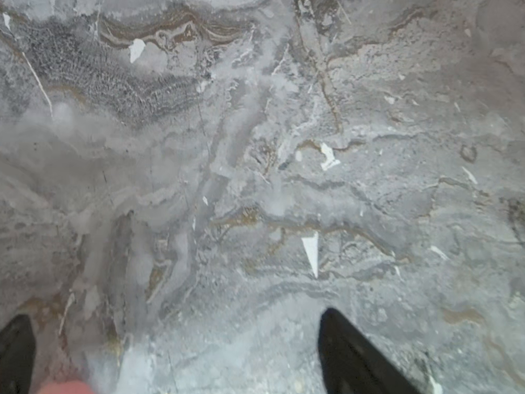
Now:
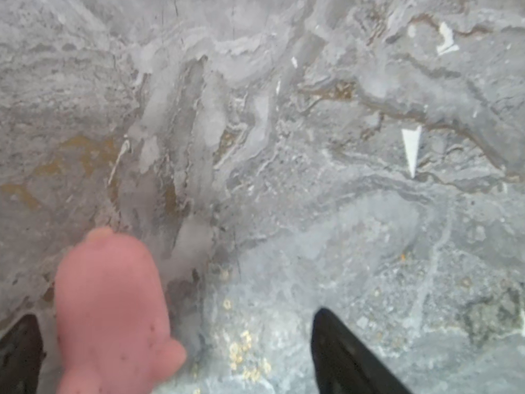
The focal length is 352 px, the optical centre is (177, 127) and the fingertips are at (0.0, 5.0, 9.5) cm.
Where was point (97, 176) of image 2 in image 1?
[49, 329]
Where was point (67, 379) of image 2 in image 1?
out of view
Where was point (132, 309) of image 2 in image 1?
out of view
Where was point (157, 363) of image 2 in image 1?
out of view
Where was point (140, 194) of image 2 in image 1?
[86, 338]
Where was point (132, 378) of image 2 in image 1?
out of view
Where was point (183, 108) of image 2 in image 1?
[116, 257]
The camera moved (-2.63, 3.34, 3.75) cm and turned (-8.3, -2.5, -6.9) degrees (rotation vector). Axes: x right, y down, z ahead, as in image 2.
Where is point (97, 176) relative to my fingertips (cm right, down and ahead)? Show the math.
Same point in image 1: (49, 329)
Lens distortion: small, but non-square pixels can throw off triangulation
Estimated depth ≈ 11.5 cm
Right of the camera = (x - centre x) * depth / focal length = (97 - 177) * 11.5 / 352 = -2.6 cm
Down from the camera = (y - centre y) * depth / focal length = (176 - 127) * 11.5 / 352 = 1.6 cm
Offset = (right, down, depth) - fingertips = (-2.6, 1.6, 11.5) - (0.0, 5.0, 9.5) = (-2.6, -3.4, 2.0) cm
If I closed now, would that point be between the fingertips? no
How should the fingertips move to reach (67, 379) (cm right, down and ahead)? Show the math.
Same point in image 1: out of view, so can't triangulate
Estimated depth ≈ 8.7 cm
Right of the camera ≈ -2.7 cm
Down from the camera ≈ 5.8 cm
Offset = (right, down, depth) - fingertips = (-2.7, 5.8, 8.7) - (0.0, 5.0, 9.5) = (-2.7, 0.8, -0.8) cm
If I closed now, would that point be between the fingertips? maybe
